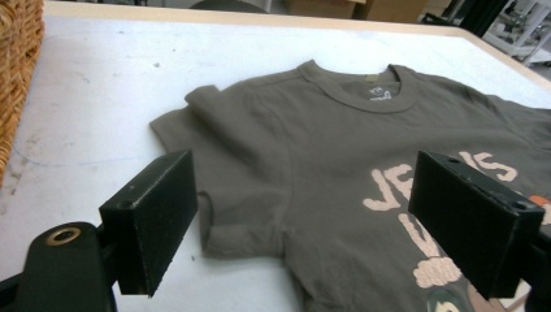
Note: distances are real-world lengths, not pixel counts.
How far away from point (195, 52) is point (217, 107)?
0.091m

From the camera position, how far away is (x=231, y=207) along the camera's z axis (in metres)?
0.172

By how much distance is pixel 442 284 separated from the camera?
0.540 feet

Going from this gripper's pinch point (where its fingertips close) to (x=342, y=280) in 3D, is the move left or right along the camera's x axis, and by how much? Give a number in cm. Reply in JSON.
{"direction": "right", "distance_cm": 2.7}

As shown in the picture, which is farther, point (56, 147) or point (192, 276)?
point (56, 147)

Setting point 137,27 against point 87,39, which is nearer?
point 87,39

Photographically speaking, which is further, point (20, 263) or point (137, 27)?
point (137, 27)

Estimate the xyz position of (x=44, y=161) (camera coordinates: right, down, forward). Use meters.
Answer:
(-0.139, 0.003, 0.168)

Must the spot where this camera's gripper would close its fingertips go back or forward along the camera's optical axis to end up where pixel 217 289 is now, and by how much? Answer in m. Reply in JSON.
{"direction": "forward", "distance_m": 0.025}

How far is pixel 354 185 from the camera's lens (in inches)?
8.04

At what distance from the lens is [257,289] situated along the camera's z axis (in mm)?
143

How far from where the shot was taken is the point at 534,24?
2052 millimetres

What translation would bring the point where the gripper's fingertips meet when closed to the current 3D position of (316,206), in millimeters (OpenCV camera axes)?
(17, 25, 72)

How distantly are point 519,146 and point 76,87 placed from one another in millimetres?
410

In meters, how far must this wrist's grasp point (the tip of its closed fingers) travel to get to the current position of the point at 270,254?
0.065

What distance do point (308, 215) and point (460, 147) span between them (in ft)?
0.584

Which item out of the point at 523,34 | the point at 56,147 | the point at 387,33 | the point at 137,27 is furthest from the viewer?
the point at 523,34

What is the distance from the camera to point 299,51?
332mm

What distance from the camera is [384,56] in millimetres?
371

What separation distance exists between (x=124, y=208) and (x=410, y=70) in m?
0.373

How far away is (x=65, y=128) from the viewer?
0.188 meters

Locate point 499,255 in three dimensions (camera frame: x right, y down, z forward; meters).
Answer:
(0.054, 0.024, 0.067)

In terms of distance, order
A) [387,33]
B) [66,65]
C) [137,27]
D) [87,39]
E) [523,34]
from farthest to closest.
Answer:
[523,34], [387,33], [137,27], [87,39], [66,65]

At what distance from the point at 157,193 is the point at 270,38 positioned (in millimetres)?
308

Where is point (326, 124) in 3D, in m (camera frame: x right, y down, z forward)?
(0.044, -0.028, 0.247)

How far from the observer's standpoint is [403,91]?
31.3 cm

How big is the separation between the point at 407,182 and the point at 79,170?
0.224 meters
